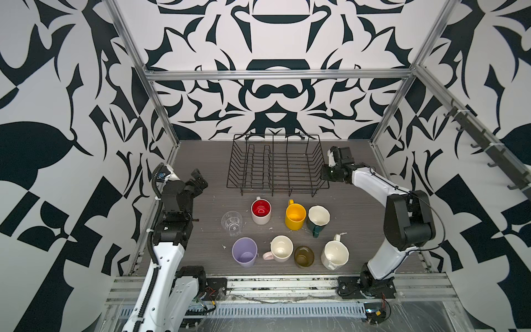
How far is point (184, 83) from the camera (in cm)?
100.7
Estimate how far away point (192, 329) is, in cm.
68.0
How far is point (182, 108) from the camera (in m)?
1.113
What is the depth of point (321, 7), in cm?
77.2
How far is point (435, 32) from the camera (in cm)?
81.2
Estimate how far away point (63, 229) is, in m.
0.579
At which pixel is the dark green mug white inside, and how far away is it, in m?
(319, 215), 0.854 m
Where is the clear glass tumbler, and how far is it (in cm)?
(231, 222), 91.0 cm
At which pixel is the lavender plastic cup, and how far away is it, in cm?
(244, 252), 83.4 cm
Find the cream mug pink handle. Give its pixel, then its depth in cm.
(281, 247), 83.8 cm
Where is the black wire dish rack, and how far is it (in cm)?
(272, 162), 110.3 cm
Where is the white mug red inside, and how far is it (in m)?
(260, 209), 0.937 m
